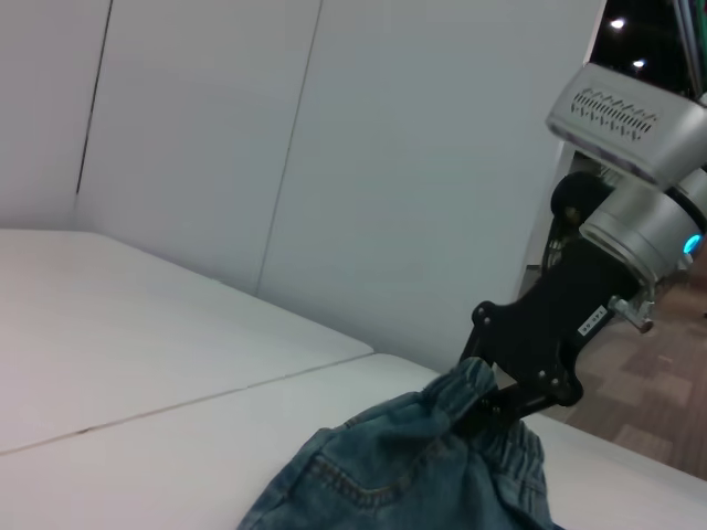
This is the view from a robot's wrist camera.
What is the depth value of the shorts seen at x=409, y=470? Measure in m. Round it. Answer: 0.48m.
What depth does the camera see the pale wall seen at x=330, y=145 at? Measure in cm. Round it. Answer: Depth: 102cm.
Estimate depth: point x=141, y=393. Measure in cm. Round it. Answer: 60cm from the camera.
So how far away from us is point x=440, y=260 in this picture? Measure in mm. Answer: It's roughly 951mm from the lens.
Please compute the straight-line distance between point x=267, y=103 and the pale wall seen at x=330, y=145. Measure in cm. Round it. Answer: I'd say 13cm.
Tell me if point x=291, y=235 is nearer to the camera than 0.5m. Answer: no
